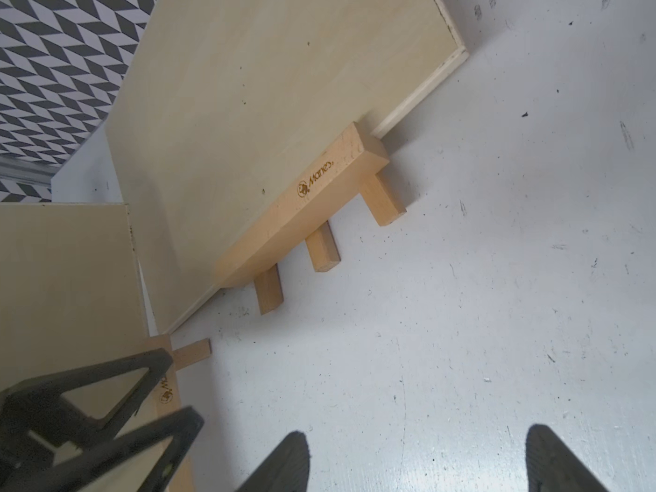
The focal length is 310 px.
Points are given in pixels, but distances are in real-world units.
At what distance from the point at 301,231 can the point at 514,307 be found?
16.7cm

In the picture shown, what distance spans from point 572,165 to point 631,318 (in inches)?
3.27

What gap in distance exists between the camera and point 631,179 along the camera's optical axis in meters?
0.139

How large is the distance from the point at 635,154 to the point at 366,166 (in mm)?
153

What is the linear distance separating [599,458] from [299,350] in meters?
0.218

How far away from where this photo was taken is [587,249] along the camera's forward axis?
0.149 m

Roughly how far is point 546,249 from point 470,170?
0.219 feet

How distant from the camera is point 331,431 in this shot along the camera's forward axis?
250mm

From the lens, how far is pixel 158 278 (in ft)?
1.306

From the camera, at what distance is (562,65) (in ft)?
0.544

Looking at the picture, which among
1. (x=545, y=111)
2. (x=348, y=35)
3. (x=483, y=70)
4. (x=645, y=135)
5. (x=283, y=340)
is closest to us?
(x=645, y=135)

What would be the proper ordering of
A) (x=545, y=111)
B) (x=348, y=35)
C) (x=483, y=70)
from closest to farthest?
(x=545, y=111), (x=483, y=70), (x=348, y=35)

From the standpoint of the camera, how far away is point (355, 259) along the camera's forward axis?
9.69 inches

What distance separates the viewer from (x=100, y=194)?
1.977ft

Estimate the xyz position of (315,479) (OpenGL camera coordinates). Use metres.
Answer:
(-0.009, -0.181, -0.255)

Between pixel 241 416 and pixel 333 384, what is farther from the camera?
pixel 241 416

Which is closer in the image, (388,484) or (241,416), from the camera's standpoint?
(388,484)

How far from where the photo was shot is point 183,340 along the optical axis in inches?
15.11

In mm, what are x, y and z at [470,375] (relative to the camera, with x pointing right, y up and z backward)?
(91, -77, -183)

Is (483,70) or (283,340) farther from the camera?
(283,340)

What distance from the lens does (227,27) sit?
1.068ft

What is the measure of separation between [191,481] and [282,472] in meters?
0.298

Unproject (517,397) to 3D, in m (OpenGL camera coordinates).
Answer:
(0.112, -0.084, -0.164)
